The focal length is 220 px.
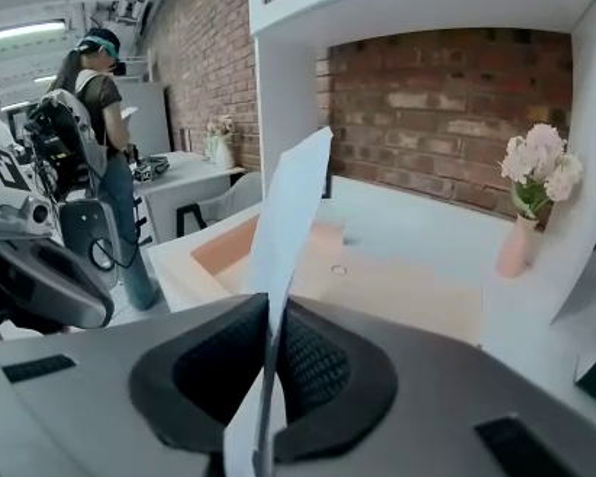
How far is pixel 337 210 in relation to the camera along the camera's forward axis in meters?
0.682

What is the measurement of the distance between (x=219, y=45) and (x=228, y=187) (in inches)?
36.55

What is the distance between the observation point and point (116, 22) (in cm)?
145.5

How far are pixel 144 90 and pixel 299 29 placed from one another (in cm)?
242.7

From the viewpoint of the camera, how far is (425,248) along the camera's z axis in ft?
1.641

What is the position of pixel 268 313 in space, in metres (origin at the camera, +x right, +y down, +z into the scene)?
(-0.014, 0.039, 0.112)

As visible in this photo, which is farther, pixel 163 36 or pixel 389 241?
pixel 163 36

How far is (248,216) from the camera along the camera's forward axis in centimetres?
49.7

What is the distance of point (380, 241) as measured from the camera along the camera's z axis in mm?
535

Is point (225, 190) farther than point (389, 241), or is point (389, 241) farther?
point (225, 190)

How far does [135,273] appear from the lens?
106.1cm

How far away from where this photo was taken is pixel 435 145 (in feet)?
1.752

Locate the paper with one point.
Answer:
(284,215)

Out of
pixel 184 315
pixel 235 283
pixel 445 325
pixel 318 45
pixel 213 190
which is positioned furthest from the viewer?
pixel 213 190

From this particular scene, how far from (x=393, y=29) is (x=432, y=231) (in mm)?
536

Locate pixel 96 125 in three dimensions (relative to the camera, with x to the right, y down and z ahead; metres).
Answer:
(-0.726, -0.374, 0.519)

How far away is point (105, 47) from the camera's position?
0.524m

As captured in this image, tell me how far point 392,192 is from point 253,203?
0.651 metres
